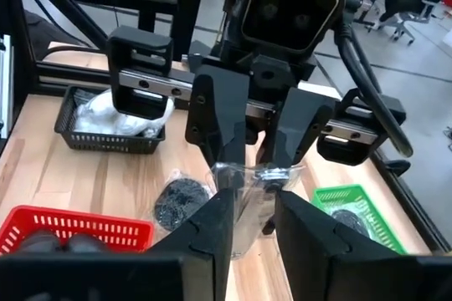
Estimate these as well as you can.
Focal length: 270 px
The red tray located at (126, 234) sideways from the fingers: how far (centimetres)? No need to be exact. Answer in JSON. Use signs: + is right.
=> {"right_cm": -14}
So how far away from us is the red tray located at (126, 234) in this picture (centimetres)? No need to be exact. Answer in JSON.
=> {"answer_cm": 34}
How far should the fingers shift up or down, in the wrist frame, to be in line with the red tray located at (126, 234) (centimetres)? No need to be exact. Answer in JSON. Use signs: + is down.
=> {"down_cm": 16}
